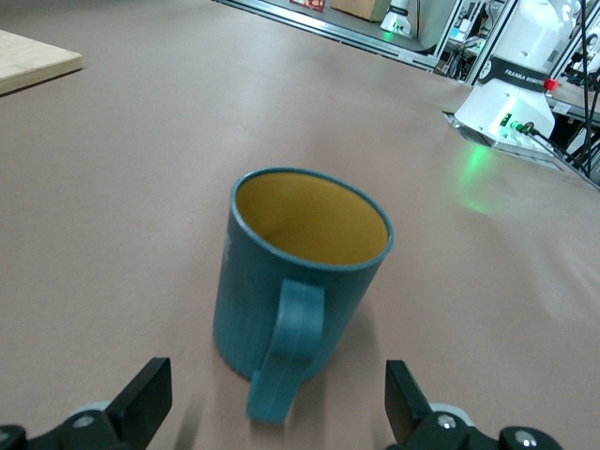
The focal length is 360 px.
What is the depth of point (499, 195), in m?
0.523
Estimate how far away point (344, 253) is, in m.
0.209
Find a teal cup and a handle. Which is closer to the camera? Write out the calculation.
Teal cup: at (309, 241), depth ≈ 22.1 cm
Handle: at (294, 346), depth ≈ 13.2 cm
Depths: 13.2 < 22.1
Closer: handle
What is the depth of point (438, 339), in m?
0.256
